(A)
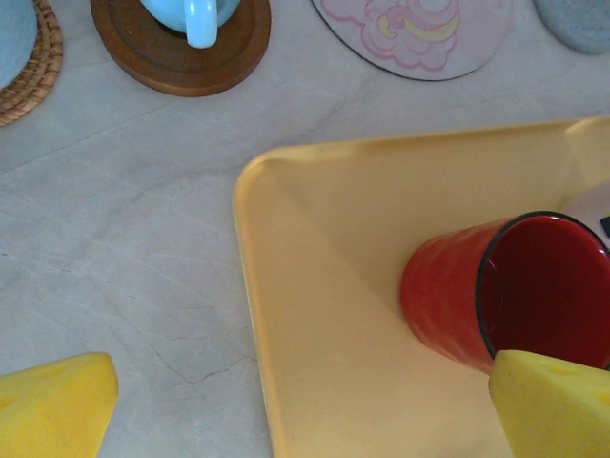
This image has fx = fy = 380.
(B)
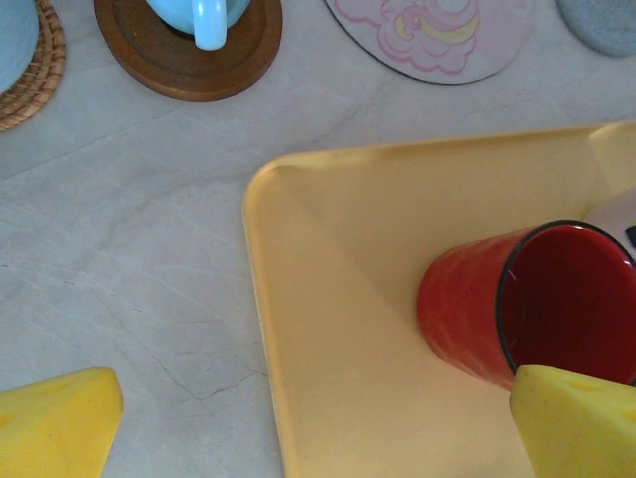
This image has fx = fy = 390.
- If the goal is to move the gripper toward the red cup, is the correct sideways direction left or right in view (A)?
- Right
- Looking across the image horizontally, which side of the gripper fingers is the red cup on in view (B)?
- Right
